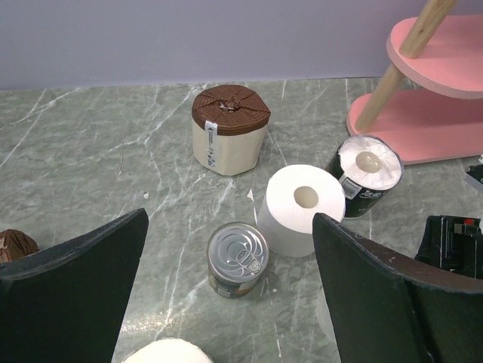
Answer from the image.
If the brown lid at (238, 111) were moved to the other side of the black-printed roll, which way would it travel in the picture, right or left?
Answer: right
Copying the photo's arrangement of the black-printed roll and the brown lid onto a shelf, which side would the black-printed roll occupy, left or right?
Answer: right
